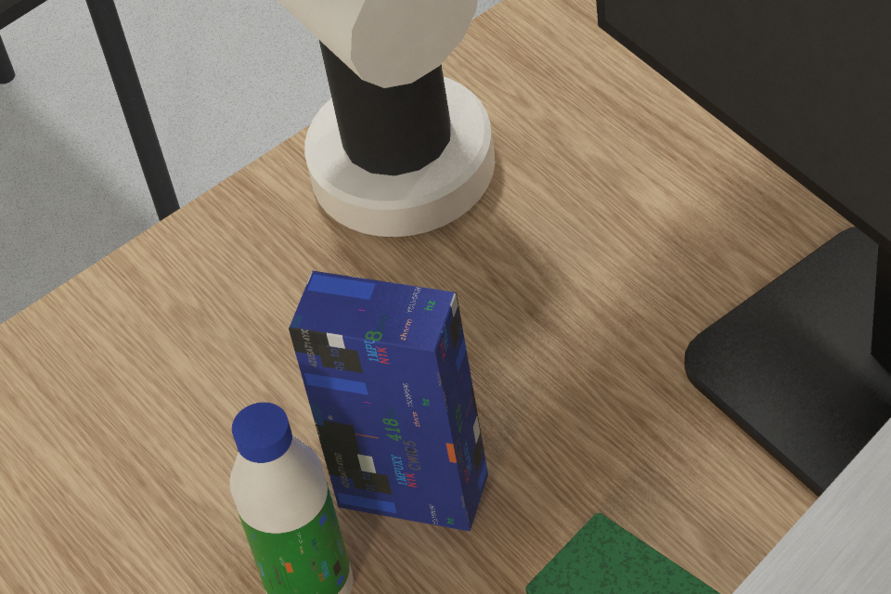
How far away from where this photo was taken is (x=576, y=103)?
57.01 inches

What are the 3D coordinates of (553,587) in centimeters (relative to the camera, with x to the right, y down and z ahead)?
(6.0, 16.2, 117.7)

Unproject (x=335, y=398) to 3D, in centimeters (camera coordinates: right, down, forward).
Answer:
(-6.1, 5.6, 116.8)

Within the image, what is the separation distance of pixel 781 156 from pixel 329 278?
27.2cm

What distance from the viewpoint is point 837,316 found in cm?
129.7

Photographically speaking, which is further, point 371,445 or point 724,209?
point 724,209

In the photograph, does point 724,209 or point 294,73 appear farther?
point 294,73

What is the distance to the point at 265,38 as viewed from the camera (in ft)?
8.930

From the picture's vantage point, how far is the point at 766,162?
139.5cm

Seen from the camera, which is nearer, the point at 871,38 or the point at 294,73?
the point at 871,38

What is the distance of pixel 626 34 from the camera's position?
1.284m

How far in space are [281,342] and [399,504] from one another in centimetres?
16.1

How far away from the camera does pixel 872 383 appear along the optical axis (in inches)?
49.72

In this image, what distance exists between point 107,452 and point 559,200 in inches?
13.26

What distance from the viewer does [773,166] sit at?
1.392 metres

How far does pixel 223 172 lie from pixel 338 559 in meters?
1.439

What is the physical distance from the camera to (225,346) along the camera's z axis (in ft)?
4.428

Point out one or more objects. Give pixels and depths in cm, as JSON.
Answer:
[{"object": "box", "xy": [392, 398], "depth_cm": 115.2}]
